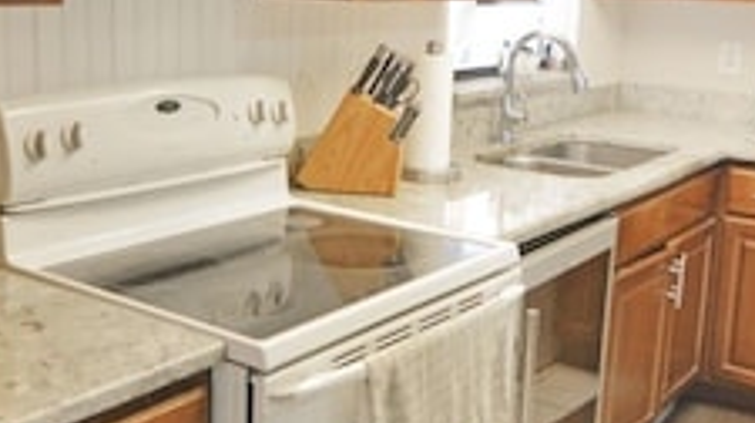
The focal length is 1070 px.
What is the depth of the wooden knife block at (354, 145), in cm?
244.9
